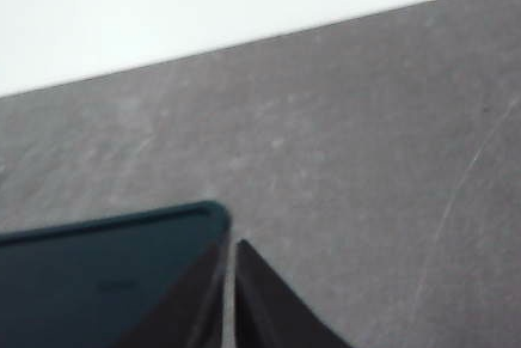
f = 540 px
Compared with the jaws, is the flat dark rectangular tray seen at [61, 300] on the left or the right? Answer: The answer is left.
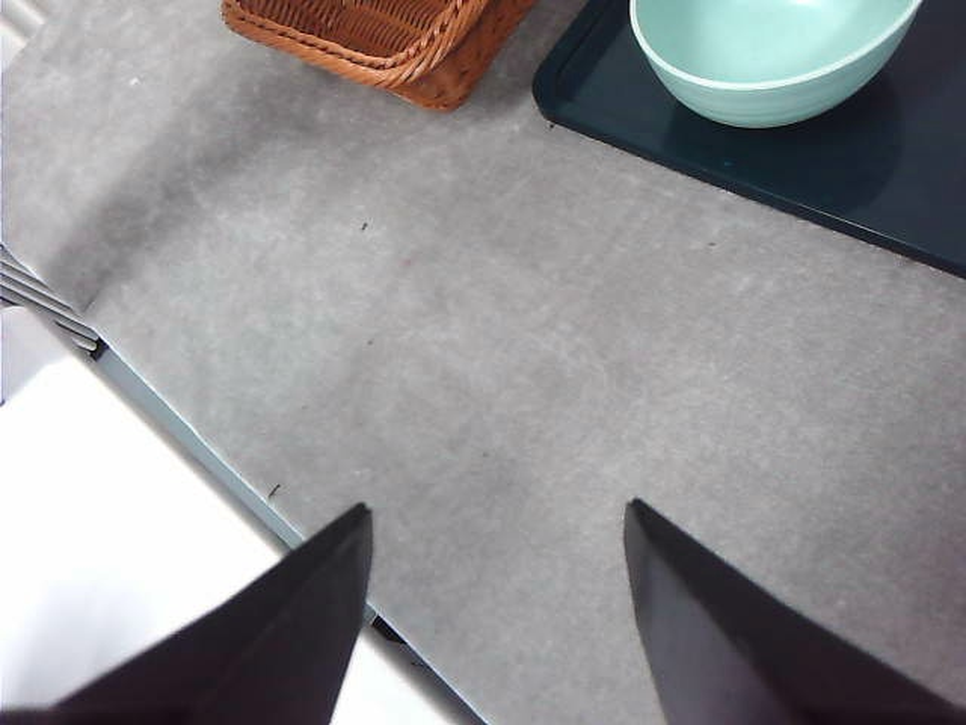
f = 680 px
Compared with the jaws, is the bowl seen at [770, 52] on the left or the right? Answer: The answer is right.
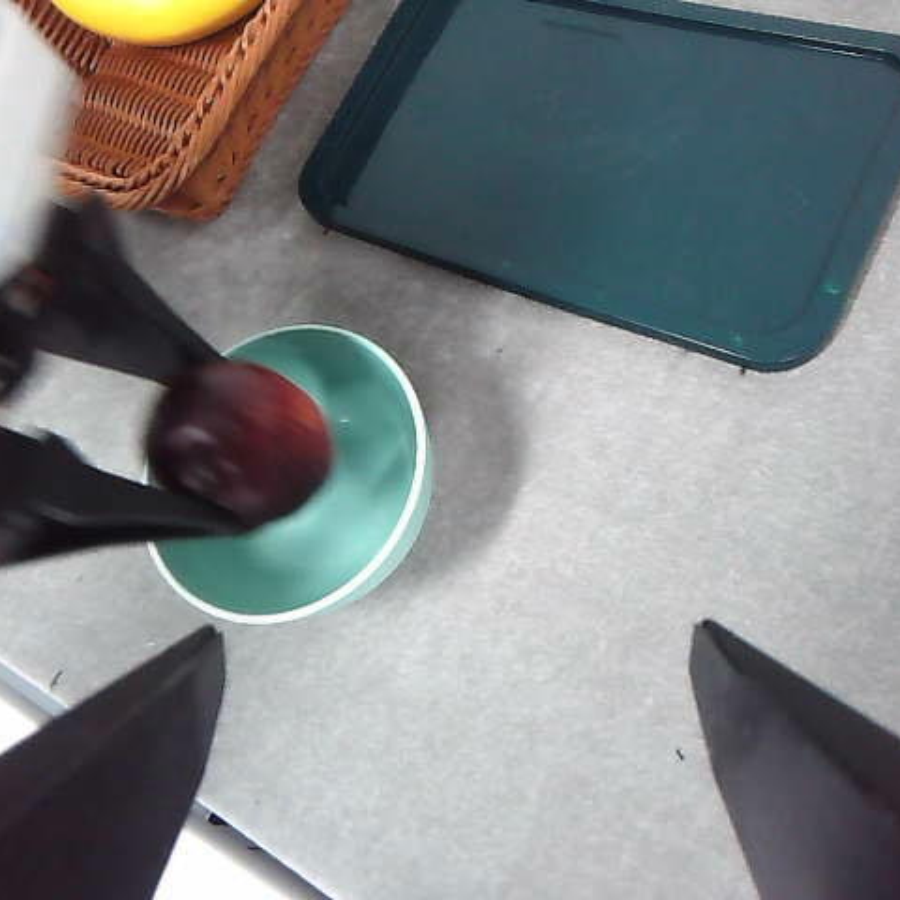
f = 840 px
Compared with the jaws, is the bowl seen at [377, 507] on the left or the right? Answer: The answer is left.
